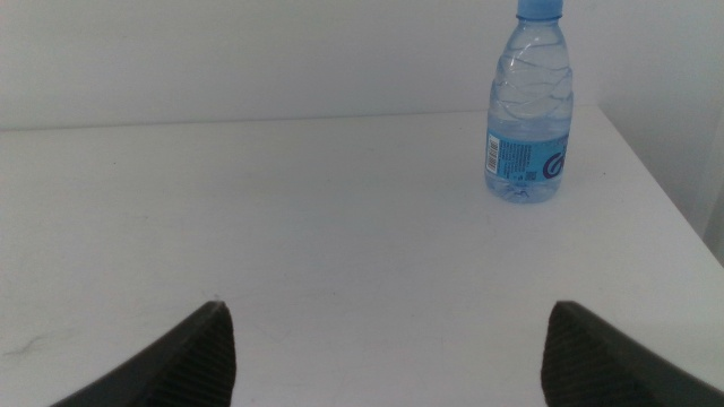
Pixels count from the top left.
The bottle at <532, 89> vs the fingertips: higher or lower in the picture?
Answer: Higher
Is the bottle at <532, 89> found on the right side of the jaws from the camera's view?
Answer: Yes
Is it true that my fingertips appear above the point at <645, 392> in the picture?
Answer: Yes
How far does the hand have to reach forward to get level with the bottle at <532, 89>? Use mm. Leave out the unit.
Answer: 300
